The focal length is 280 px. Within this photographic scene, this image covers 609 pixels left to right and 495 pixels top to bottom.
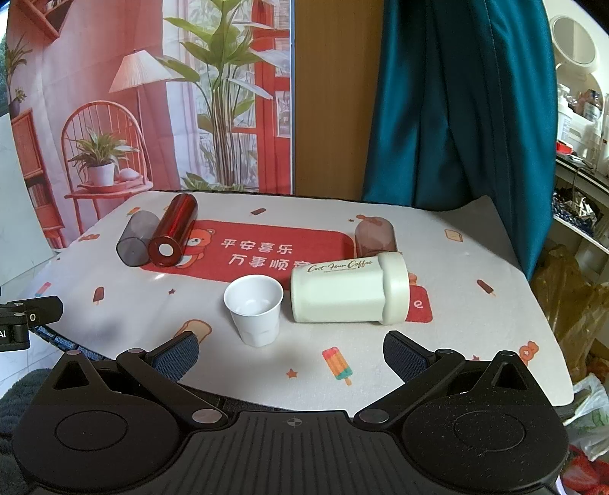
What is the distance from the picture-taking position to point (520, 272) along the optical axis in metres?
0.424

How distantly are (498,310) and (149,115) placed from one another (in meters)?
1.026

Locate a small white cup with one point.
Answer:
[254,312]

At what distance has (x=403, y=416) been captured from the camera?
56 mm

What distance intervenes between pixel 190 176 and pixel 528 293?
0.976 meters

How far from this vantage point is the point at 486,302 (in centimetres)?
37.3

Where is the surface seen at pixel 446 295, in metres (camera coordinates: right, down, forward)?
(0.232, 0.046, 0.392)

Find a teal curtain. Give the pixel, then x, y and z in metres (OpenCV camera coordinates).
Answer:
(449, 103), at (0.285, -0.298, 0.404)

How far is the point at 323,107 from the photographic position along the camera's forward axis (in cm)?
64.9

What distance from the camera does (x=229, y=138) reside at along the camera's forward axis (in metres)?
0.792

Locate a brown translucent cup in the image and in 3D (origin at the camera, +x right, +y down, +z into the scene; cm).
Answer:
(375, 236), at (12.5, -4.5, 43.0)

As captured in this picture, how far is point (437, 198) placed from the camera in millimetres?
593

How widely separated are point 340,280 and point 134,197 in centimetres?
67.3

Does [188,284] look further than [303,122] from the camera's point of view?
No

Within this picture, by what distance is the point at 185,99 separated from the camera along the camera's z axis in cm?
70.8

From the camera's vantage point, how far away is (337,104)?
2.011ft

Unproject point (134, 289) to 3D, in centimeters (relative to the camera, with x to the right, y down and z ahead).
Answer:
(-25.6, 3.8, 40.2)

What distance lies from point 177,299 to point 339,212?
379mm

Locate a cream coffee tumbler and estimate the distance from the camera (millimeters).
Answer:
(348,289), 312 millimeters

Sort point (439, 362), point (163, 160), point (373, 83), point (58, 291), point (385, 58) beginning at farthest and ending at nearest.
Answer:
point (163, 160) → point (373, 83) → point (385, 58) → point (58, 291) → point (439, 362)

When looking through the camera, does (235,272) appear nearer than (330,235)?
Yes
